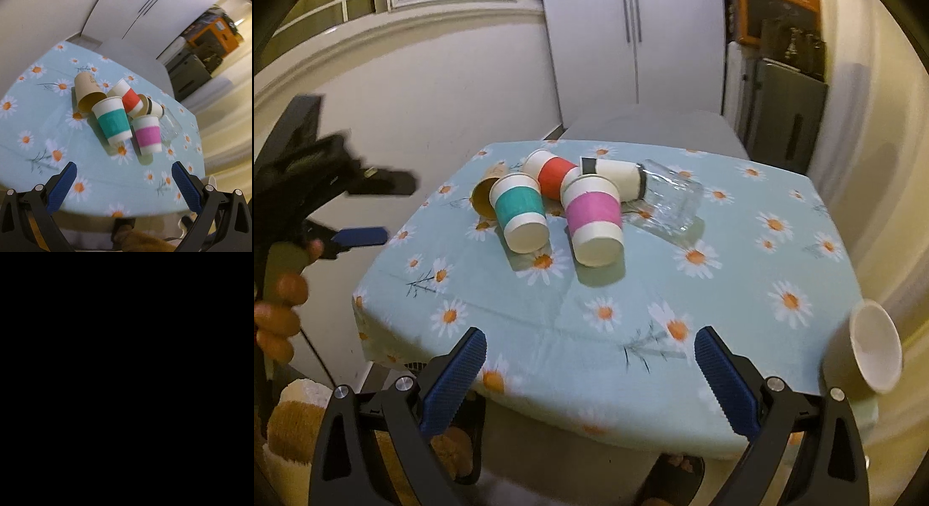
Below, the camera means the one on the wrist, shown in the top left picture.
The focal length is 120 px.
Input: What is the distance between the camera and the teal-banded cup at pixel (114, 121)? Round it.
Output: 0.24 m
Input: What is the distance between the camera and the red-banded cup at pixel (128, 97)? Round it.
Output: 0.29 m
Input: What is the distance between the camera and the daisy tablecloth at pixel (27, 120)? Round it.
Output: 0.19 m
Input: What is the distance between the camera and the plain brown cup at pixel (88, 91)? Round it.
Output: 0.23 m
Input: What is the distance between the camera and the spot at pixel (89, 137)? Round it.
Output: 0.25 m
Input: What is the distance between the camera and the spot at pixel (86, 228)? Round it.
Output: 0.44 m
